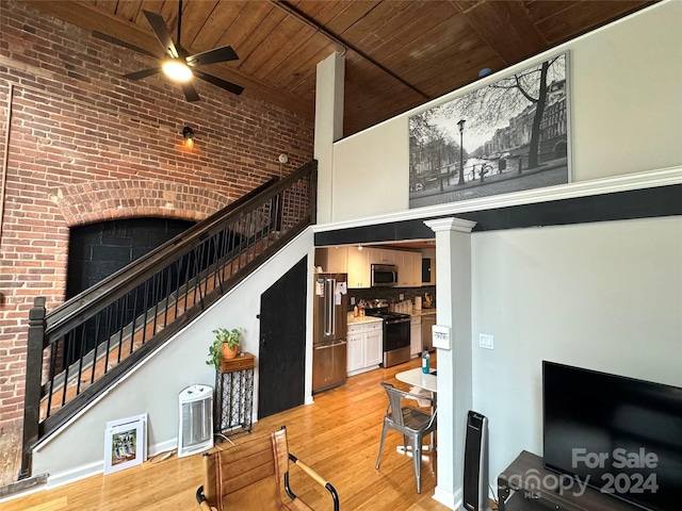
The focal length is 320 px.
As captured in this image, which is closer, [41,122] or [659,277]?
[659,277]

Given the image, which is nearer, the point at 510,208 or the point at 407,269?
the point at 510,208

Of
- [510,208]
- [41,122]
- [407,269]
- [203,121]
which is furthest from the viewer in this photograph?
[407,269]

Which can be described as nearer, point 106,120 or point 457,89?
point 457,89

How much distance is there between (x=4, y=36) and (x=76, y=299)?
297 centimetres

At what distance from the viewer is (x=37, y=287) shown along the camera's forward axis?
11.2 feet

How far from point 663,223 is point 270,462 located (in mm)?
2941

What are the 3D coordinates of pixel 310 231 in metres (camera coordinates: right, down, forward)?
(-0.44, -0.35, 4.54)

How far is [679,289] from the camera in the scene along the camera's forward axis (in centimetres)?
190

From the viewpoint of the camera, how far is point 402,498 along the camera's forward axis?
2.62 m

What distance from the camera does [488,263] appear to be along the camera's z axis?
2762mm

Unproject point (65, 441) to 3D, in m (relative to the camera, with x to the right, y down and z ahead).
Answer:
(-2.34, 1.58, 2.68)

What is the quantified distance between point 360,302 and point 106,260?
4.42 m

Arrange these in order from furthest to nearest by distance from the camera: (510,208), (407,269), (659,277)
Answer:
(407,269)
(510,208)
(659,277)

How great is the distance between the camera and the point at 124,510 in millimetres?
2430

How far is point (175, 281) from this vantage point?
4672mm

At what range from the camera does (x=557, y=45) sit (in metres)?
2.43

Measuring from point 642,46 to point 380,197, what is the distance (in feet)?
7.67

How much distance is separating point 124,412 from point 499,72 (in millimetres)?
4610

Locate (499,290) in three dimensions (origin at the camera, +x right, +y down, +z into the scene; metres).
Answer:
(1.35, 0.30, 2.69)

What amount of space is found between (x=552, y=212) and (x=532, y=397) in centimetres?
145

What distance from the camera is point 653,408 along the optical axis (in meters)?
1.76

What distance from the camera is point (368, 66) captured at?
4.74 metres
